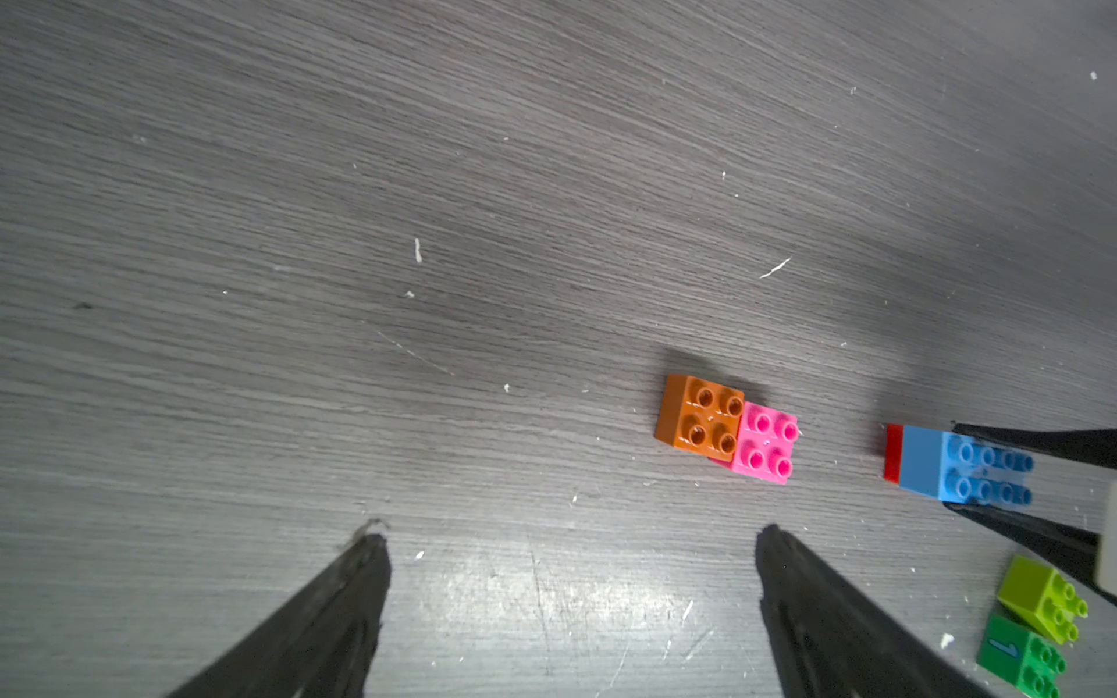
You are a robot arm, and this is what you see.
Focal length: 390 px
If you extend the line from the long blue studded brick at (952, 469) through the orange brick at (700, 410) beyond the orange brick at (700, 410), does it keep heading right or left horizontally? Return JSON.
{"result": "left"}

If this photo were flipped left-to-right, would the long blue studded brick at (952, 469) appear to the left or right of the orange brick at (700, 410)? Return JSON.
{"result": "left"}

